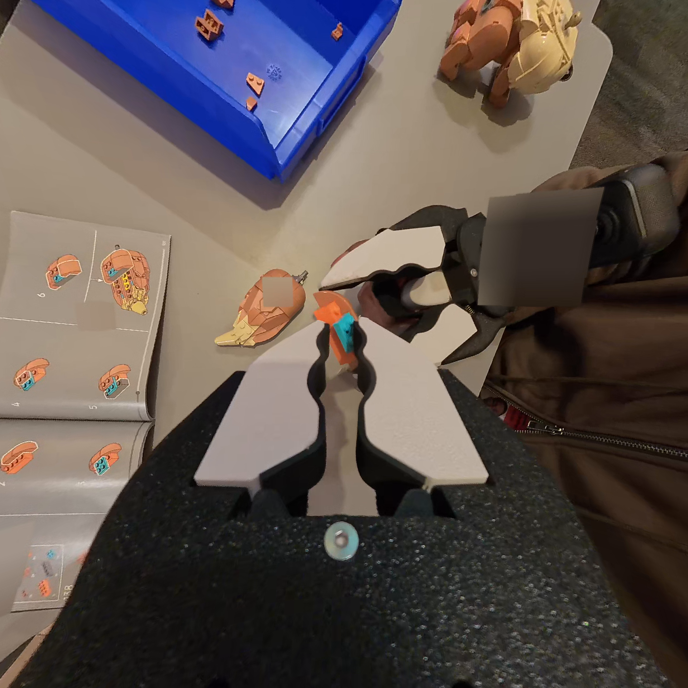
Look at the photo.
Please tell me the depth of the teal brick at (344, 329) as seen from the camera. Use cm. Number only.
14.0
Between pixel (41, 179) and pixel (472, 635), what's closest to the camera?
pixel (472, 635)
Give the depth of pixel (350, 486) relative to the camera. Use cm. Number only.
32.6
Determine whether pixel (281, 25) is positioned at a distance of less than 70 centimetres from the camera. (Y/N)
Y
